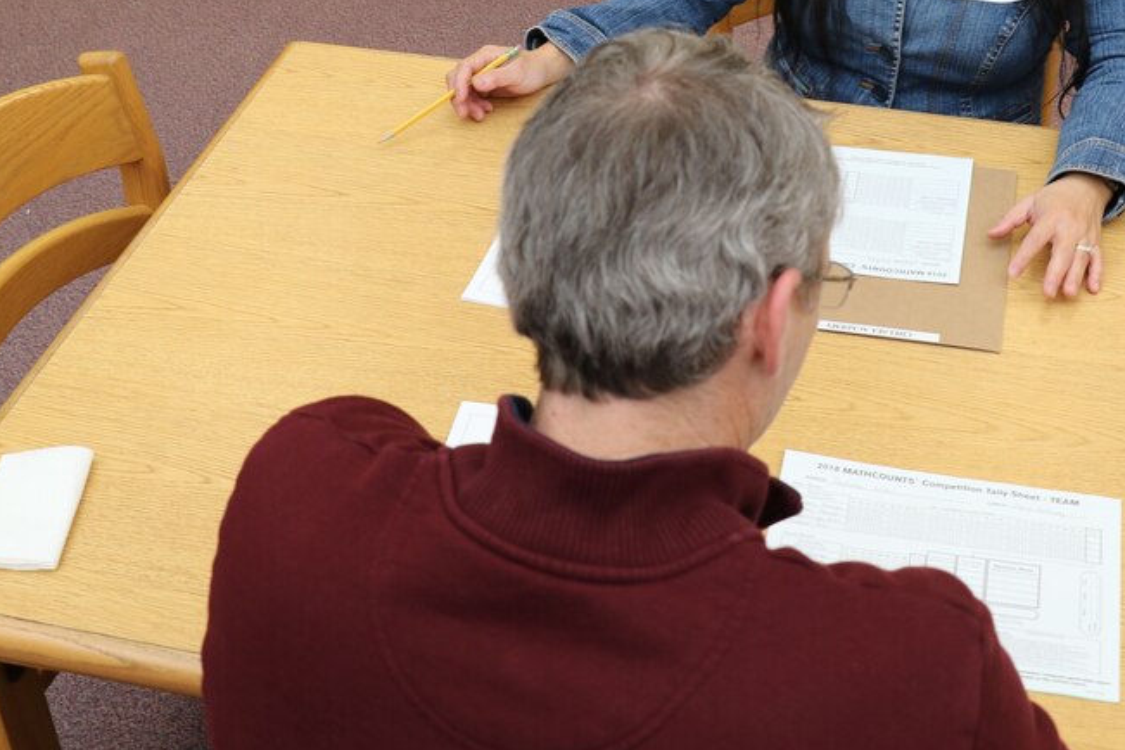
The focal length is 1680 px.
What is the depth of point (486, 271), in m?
1.530
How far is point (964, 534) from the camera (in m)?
1.269
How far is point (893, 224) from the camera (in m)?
1.631
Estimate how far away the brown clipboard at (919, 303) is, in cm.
151.9
